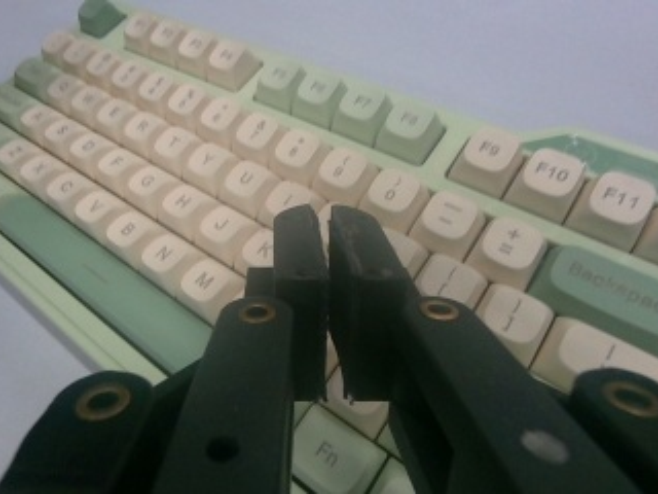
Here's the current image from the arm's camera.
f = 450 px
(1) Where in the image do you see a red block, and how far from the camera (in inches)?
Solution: I don't see the red block anywhere in the frame.
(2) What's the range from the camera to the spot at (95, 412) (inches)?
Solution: 2.2 in
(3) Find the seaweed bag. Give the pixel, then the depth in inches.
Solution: I can't spot any seaweed bag.
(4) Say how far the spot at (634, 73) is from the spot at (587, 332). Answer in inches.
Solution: 6.2 in
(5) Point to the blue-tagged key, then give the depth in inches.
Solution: There isn't a blue-tagged key in this view.
